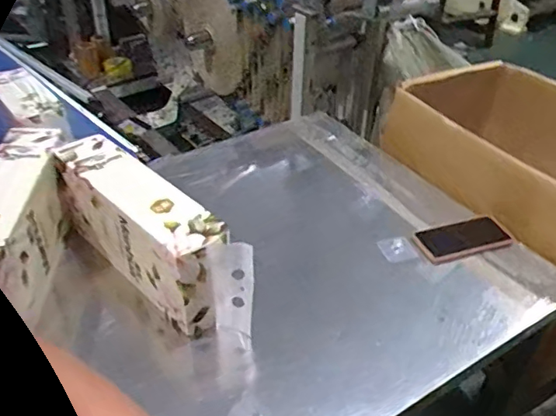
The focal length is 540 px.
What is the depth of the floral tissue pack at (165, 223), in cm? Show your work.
Edges: (54, 151), (251, 321)
Real size across the line of sight ≈ 40.8 cm
Apparent size = √((251 - 54)² + (321 - 151)²) = 260 px
Distance from the camera = focal length · real size / apparent size = 540 · 40.8 / 260 = 84.7 cm
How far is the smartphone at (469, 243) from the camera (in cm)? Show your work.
Edges: (420, 250), (502, 228)
Real size across the line of sight ≈ 15.0 cm
Apparent size = √((502 - 420)² + (250 - 228)²) = 85 px
Distance from the camera = focal length · real size / apparent size = 540 · 15.0 / 85 = 95.3 cm
